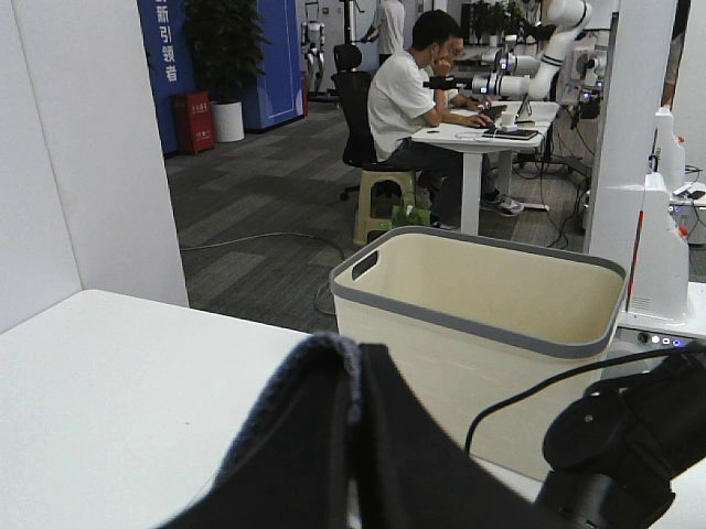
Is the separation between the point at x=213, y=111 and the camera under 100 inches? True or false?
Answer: false
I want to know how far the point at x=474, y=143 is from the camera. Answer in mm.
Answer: Roughly 2634 millimetres.
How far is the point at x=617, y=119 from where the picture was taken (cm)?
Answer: Estimated at 171.7 centimetres.
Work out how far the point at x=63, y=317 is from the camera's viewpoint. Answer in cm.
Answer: It's about 110.5 centimetres away.
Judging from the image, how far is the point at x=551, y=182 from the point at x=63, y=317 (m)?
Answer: I'd say 3.822 metres.
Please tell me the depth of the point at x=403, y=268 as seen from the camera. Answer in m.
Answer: Roughly 0.921 metres from the viewpoint.
